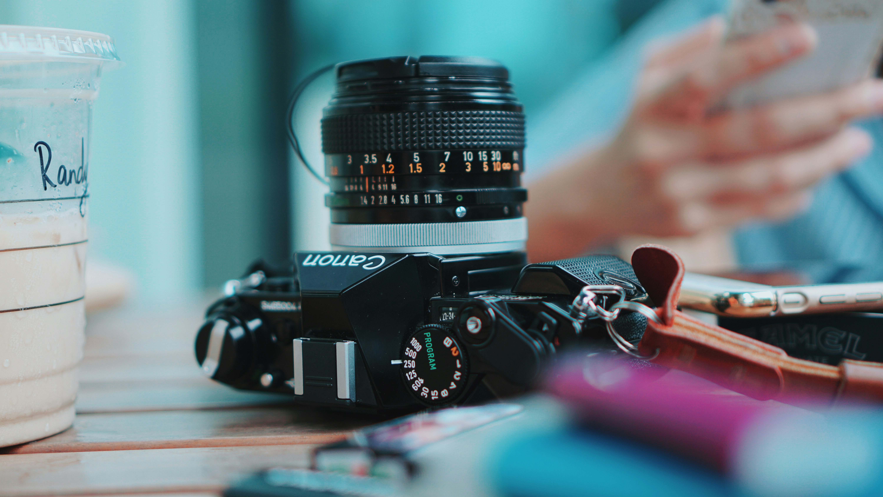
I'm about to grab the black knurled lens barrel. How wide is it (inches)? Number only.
2.5
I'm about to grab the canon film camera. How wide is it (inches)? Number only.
4.5
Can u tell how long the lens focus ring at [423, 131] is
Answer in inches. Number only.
2.5
